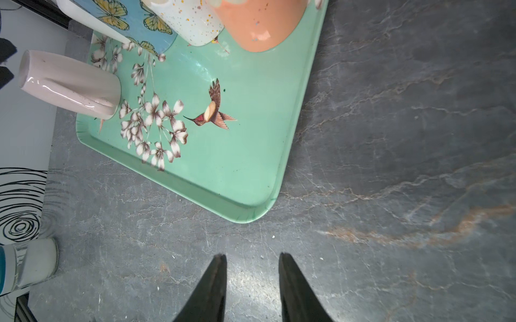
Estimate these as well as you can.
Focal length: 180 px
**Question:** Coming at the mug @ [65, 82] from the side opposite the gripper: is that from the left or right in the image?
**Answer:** Left.

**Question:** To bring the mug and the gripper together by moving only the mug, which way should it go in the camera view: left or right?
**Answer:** Right.

